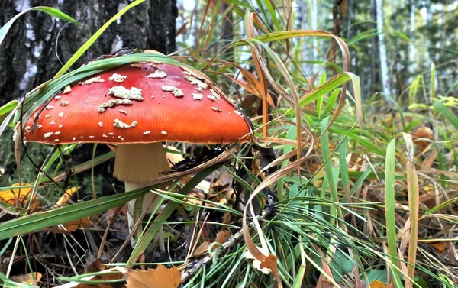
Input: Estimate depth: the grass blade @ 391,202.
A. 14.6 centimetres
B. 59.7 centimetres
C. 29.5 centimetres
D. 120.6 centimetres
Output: C
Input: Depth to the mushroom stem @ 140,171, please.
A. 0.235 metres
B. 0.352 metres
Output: B
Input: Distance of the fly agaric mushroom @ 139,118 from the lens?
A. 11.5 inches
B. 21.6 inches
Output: A
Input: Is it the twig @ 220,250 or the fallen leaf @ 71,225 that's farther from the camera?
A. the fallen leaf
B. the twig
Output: A
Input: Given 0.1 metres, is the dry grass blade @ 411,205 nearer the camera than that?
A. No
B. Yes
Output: A
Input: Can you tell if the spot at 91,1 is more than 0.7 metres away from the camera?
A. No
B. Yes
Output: A
